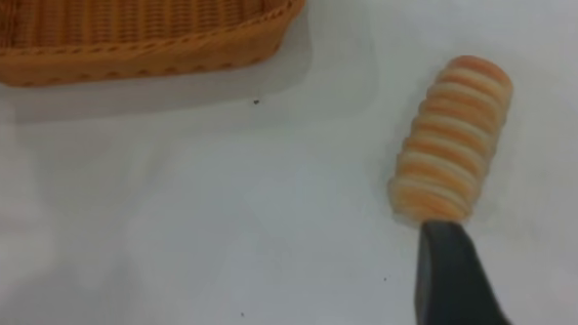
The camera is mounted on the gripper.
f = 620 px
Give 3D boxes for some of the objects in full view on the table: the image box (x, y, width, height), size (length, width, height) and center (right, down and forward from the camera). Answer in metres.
- bread loaf: [388, 56, 125, 165], [0.142, 0.062, 0.040], [0.126, -0.016, 0.485] m

